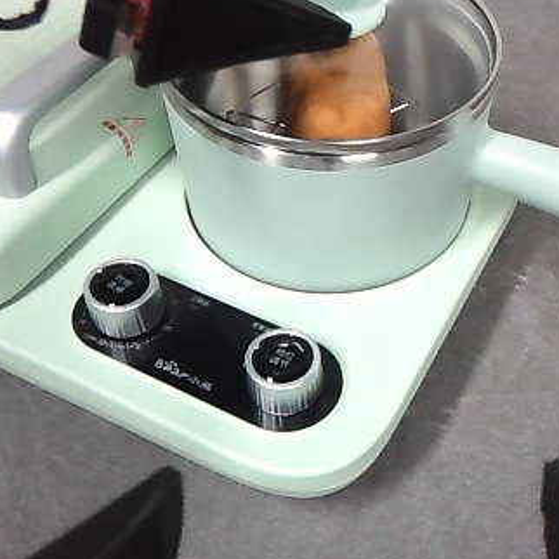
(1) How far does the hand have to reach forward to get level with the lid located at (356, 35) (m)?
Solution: 0.253 m.
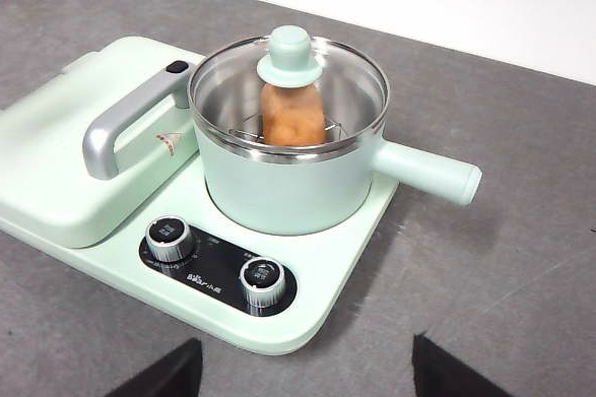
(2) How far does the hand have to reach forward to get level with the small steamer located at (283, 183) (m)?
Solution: 0.228 m.
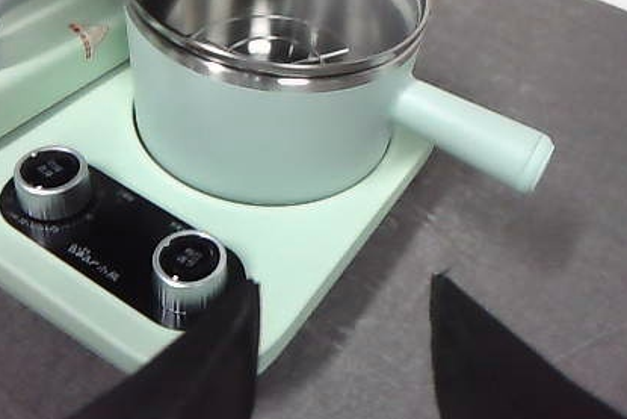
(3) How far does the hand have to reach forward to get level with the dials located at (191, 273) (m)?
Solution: 0.156 m.
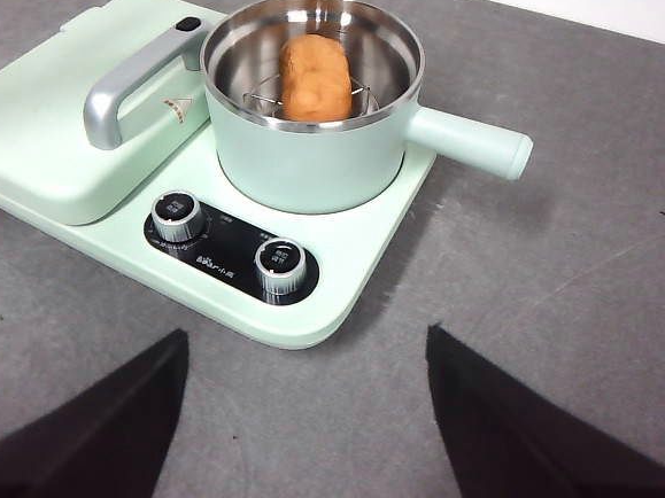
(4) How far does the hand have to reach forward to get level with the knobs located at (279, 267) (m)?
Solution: 0.195 m.
